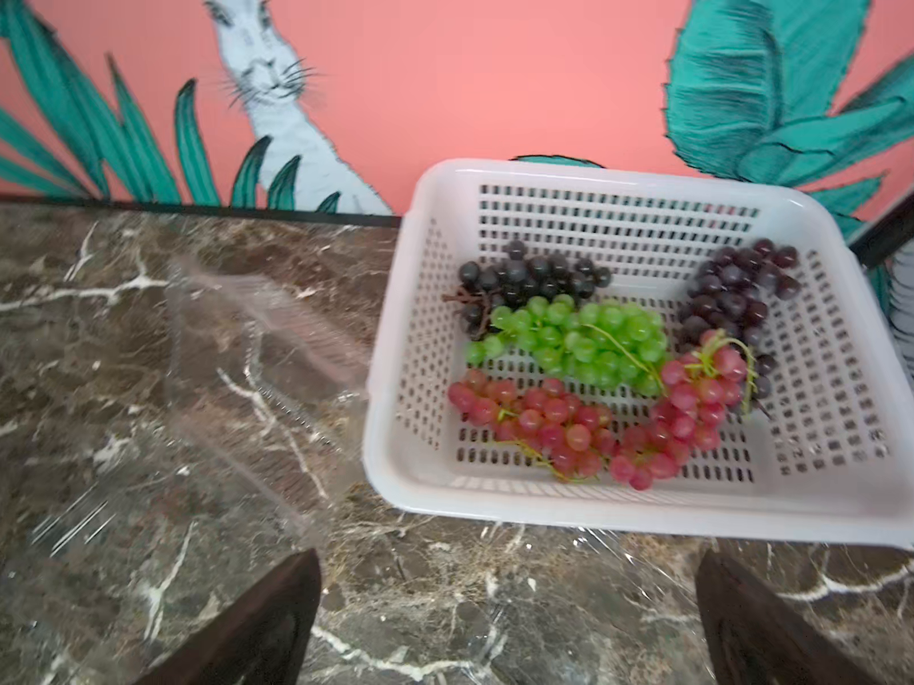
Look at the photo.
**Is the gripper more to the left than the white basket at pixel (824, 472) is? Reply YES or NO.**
YES

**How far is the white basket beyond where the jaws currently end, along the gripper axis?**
Approximately 16.0 centimeters

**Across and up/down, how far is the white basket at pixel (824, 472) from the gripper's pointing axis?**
Right by 23.8 centimeters, down by 11.6 centimeters

